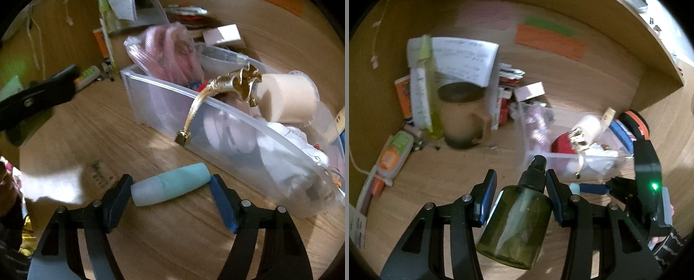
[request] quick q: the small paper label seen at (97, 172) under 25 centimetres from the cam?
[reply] Yes
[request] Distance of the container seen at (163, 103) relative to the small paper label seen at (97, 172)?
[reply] Somewhere around 9.9 centimetres.
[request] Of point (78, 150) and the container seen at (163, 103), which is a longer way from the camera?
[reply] The farther one is point (78, 150).
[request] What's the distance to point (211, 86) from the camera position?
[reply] 7.9 centimetres or so.
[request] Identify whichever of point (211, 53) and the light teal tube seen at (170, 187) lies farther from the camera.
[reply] Point (211, 53) is further.
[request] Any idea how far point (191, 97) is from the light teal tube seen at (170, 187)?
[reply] ~7.2 centimetres
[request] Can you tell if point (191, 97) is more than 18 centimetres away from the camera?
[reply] No
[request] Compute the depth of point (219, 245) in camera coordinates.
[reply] Approximately 8.6 centimetres.
